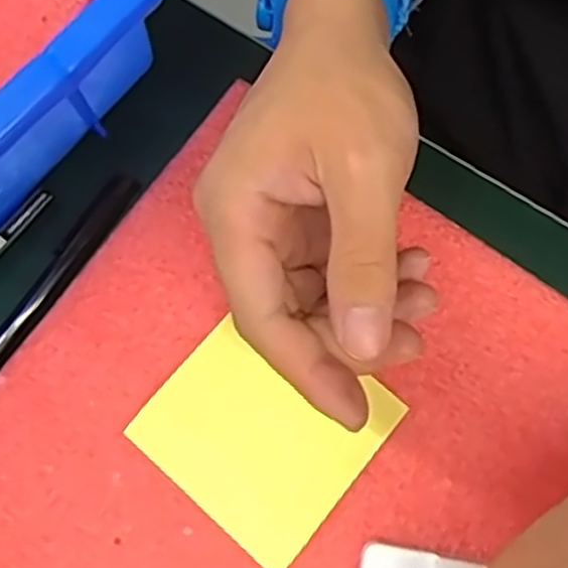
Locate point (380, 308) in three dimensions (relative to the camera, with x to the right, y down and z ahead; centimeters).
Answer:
(3.1, 0.7, 24.7)

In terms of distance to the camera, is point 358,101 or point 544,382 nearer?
point 358,101

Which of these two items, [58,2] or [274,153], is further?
[58,2]

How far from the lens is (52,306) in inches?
12.44

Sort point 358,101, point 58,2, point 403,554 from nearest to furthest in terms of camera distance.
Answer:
point 358,101, point 403,554, point 58,2

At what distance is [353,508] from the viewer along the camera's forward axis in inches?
11.58

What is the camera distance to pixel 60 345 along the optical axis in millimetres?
306

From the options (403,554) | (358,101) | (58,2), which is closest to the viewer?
(358,101)

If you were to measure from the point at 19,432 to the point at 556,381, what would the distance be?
0.204 metres

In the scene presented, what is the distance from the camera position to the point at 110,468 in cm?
29.8

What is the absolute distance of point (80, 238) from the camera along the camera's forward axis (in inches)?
12.52

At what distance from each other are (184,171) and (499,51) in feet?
0.694

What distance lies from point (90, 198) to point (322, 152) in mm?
123

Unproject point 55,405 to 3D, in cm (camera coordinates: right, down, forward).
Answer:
(-8.5, 4.4, 30.3)

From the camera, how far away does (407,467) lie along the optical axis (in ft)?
0.973

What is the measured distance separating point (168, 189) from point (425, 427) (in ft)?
0.455

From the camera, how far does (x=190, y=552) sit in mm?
293

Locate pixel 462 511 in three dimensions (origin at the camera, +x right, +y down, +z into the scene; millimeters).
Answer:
(66, 82, 293)

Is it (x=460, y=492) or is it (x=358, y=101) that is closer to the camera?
(x=358, y=101)

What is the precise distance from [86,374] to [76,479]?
0.037 meters

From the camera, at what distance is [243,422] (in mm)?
300

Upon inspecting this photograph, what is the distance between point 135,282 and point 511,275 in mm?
150

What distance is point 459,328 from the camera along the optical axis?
30.4 cm
